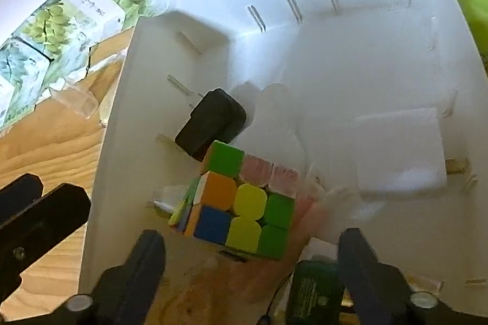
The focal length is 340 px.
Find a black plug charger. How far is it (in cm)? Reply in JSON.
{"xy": [210, 126], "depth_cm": 27.0}
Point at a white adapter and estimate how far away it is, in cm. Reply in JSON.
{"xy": [402, 151], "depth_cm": 18.8}
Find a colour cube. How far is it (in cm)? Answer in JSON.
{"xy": [242, 199], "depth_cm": 17.9}
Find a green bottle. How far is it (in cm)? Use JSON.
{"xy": [316, 297], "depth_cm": 14.8}
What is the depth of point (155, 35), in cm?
28.5
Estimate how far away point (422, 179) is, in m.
0.18
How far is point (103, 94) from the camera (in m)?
0.41
